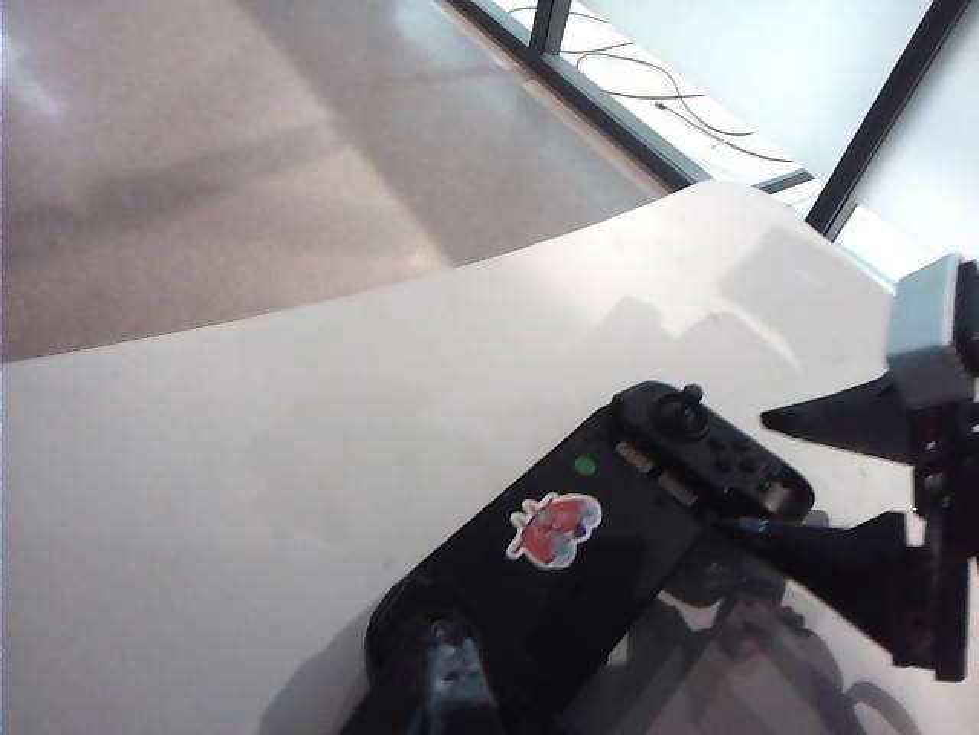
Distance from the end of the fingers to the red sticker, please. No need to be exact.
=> 9 in.
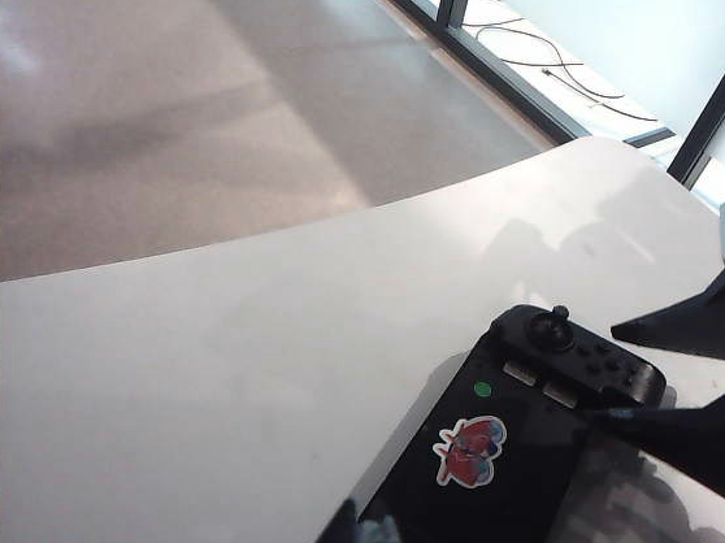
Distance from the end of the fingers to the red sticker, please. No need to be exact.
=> 9 in.
